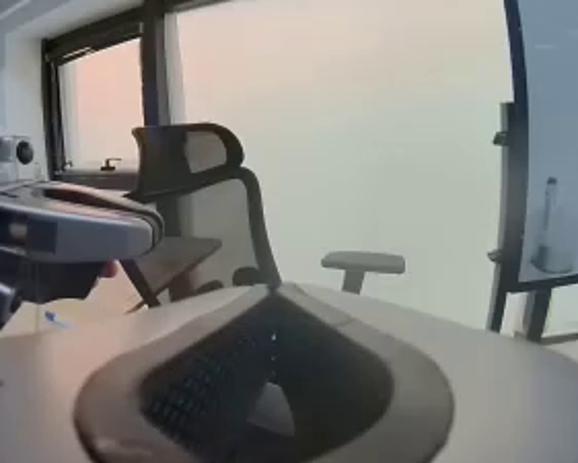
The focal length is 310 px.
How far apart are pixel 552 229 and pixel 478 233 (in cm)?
87.7

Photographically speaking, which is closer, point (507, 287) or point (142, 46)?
point (507, 287)

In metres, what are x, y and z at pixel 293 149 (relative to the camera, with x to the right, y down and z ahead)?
(0.018, -0.346, 1.291)

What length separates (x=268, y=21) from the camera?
1.127 m

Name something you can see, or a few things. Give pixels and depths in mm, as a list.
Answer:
- black stand (515, 124): 412 mm

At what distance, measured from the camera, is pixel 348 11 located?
104.2cm

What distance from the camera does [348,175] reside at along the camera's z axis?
1.280 meters

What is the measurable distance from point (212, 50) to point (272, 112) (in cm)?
41.8

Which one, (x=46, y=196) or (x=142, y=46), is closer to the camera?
(x=46, y=196)

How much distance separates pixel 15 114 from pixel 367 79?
1878 mm

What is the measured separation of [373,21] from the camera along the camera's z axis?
1038 mm

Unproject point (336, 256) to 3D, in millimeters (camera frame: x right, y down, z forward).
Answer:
(143, 77, 965)

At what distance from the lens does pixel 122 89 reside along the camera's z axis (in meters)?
1.380

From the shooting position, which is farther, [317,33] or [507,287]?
[317,33]

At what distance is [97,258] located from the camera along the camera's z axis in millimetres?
178

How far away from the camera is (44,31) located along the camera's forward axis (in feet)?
3.999

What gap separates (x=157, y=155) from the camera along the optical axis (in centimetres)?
67.8

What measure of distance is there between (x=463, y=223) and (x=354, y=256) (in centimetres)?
63.2
